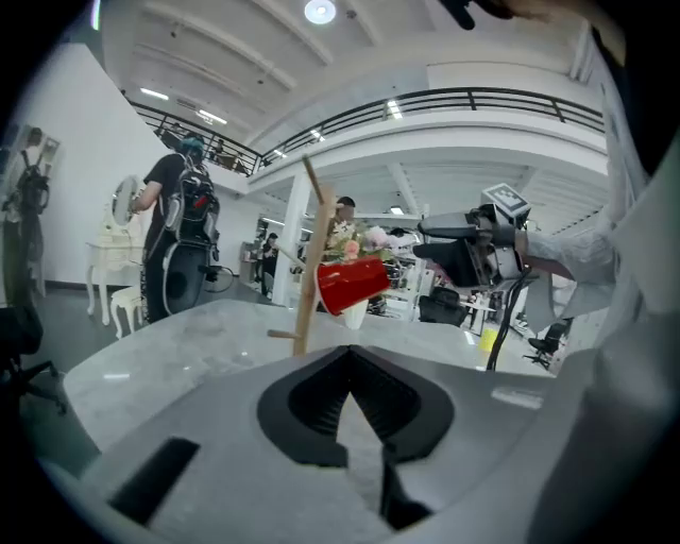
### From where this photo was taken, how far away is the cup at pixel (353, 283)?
7.2 in

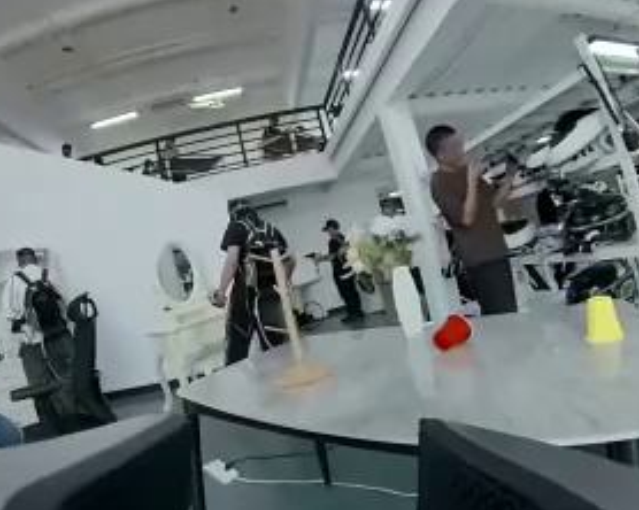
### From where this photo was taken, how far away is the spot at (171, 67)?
266.8 in

